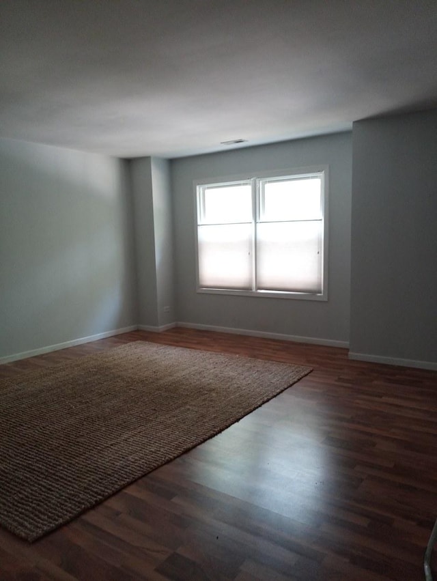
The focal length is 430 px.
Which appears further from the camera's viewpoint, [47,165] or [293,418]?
[47,165]

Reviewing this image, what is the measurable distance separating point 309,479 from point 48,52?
3.01 metres

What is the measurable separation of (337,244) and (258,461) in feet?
10.9

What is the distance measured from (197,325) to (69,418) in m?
3.43

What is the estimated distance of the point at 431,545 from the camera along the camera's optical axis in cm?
175

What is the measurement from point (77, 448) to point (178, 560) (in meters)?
1.26

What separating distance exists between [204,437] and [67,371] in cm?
218

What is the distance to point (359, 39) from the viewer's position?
102 inches

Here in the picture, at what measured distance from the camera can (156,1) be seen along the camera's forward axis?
83.7 inches

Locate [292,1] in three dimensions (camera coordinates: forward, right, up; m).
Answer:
(2.16, 0.38, 1.47)

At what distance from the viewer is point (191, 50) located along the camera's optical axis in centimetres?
268

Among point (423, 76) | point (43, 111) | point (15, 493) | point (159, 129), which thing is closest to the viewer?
point (15, 493)

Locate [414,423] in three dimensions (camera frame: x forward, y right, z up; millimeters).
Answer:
(3123, 1435, -977)

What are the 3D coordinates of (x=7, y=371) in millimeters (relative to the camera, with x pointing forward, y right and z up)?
(4645, -2306, -879)

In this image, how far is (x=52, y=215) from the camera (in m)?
5.39

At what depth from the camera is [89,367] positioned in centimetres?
466

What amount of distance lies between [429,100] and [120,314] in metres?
4.74

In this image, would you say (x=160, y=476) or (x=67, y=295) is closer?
(x=160, y=476)

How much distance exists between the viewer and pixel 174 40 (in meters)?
2.55

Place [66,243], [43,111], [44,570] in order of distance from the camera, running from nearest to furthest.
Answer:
[44,570] < [43,111] < [66,243]

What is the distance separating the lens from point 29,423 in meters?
3.25

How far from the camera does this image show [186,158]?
21.0ft

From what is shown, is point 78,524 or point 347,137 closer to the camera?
point 78,524
